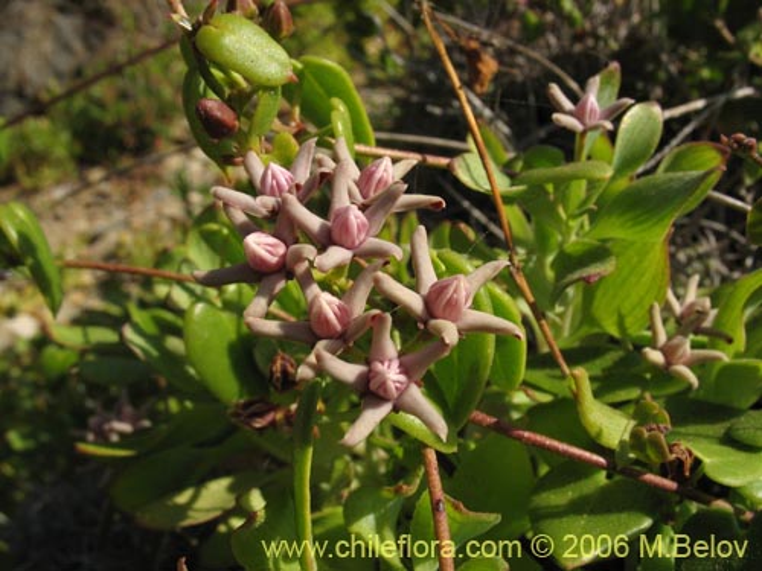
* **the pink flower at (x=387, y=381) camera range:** 10.8 centimetres
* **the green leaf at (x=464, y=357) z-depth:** 12.3 centimetres
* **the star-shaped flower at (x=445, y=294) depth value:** 10.9 centimetres
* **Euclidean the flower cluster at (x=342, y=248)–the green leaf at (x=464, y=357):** 1.9 centimetres
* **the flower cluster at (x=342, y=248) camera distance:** 11.2 centimetres
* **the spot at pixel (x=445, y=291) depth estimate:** 10.9 centimetres
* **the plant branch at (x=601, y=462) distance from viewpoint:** 12.7 centimetres
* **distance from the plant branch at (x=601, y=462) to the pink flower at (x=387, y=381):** 2.9 centimetres
